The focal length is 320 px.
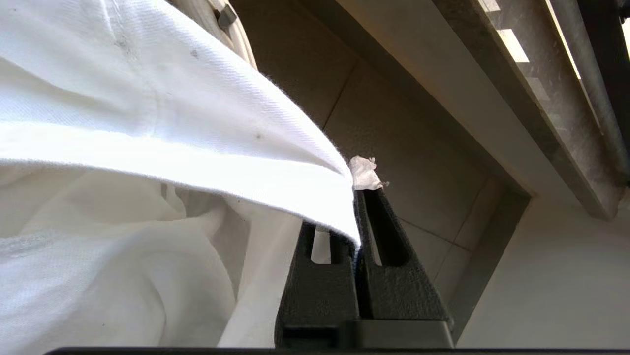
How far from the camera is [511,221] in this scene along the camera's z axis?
926mm
